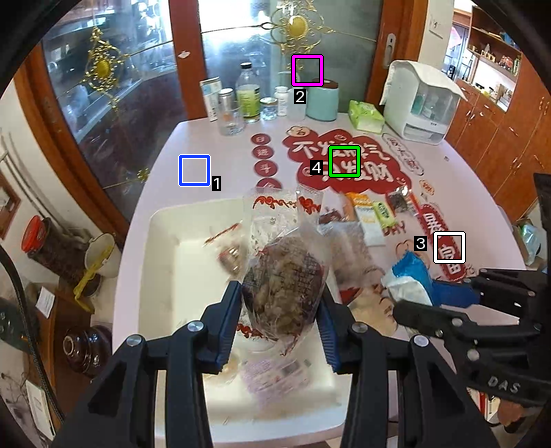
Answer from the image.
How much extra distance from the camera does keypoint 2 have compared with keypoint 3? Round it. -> 8 in
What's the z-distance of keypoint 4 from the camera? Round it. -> 20 in
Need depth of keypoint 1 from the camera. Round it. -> 19 in
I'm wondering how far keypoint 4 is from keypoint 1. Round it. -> 15 in
